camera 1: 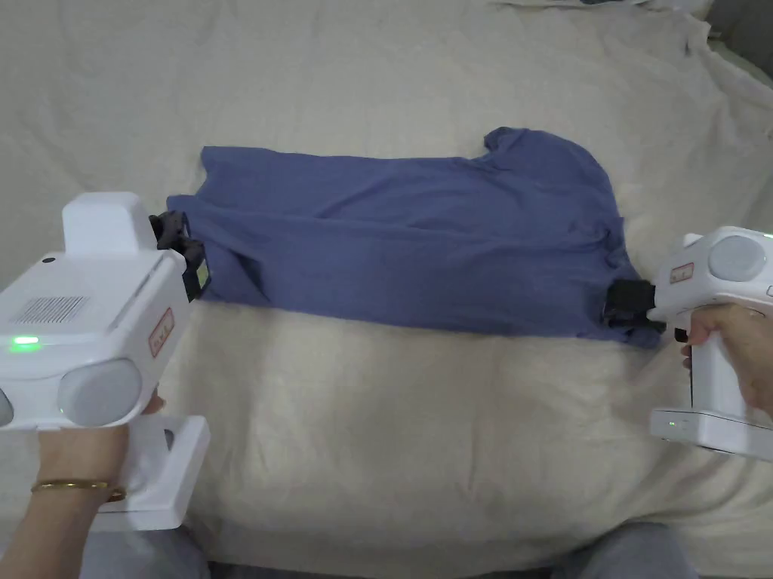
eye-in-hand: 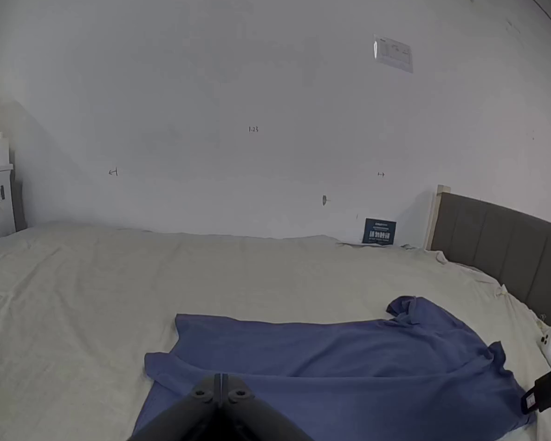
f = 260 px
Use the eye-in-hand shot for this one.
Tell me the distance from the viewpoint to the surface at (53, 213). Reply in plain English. Close to 103.9 cm.
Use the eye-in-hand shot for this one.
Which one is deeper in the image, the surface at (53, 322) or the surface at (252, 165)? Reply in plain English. Looks like the surface at (252, 165).
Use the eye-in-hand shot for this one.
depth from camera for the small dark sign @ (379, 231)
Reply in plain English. Somewhere near 126.0 cm.
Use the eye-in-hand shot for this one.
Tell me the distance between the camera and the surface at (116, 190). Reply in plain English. Looks like 107.2 cm.
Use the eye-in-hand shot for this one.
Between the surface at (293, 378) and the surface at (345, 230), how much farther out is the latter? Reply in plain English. 91.9 cm more distance.
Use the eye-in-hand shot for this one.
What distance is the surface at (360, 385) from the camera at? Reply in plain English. Looks like 32.0 cm.
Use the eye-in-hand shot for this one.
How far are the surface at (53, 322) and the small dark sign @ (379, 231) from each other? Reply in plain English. I'd say 131.3 cm.
